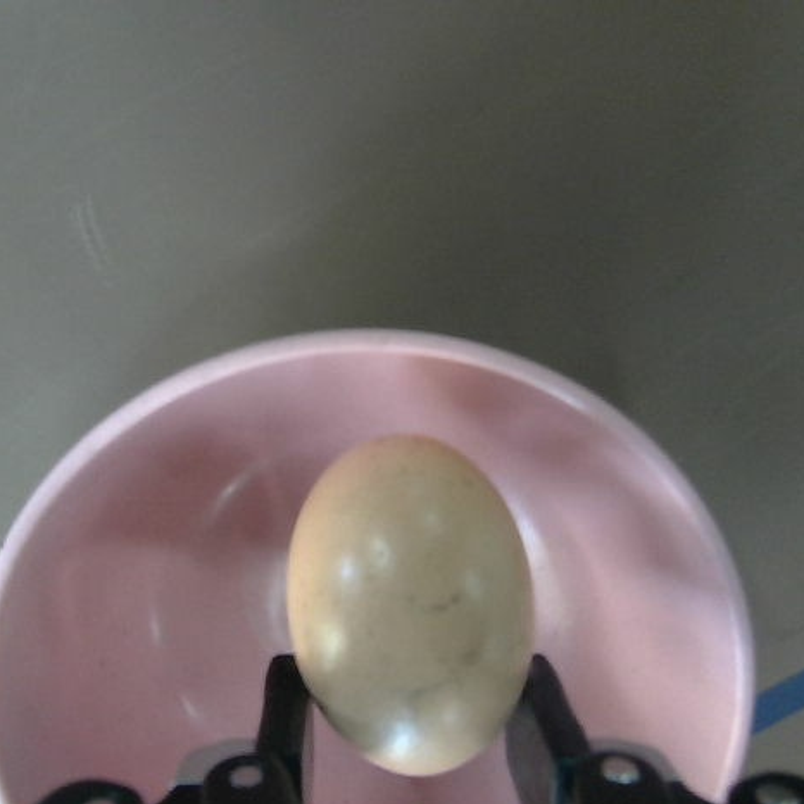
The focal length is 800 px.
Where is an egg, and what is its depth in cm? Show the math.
Pixel: (408, 570)
Endpoints: (409, 435), (409, 773)
Size in pixels = 773 - 435 = 338 px
Real size ≈ 5.8 cm
Depth = focal length · real size / size in pixels = 800 · 5.8 / 338 = 13.7 cm
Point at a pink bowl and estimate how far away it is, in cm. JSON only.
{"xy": [131, 625], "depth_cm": 16.7}
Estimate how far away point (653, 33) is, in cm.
16.4
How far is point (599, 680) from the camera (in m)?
0.165
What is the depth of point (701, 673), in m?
0.143
